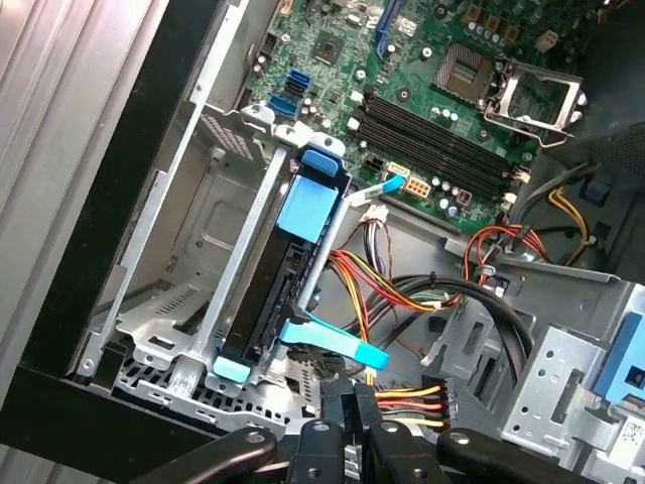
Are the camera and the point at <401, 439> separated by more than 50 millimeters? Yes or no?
Yes
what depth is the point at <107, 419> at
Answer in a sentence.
The point at <107, 419> lies at roughly 171 millimeters from the camera.
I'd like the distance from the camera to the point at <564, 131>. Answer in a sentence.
The camera sees the point at <564, 131> at a depth of 322 millimeters.
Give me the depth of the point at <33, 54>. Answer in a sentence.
From the lens, the point at <33, 54> is about 323 millimeters away.
